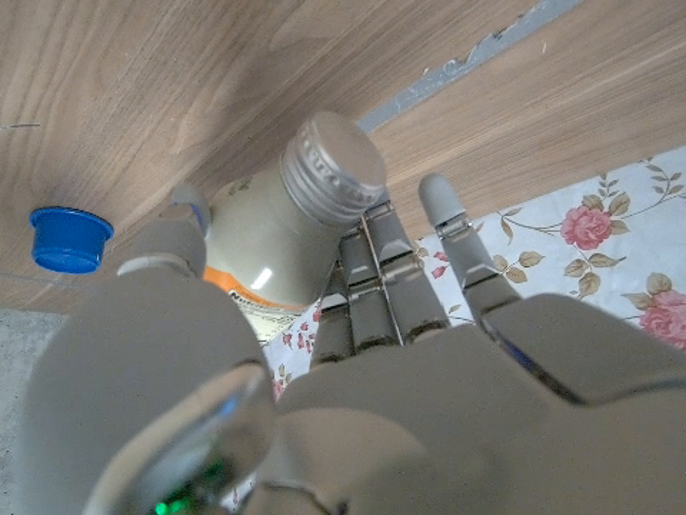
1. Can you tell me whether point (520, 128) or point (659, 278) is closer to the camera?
point (520, 128)
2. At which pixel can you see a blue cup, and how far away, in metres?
(69, 239), 0.31 m
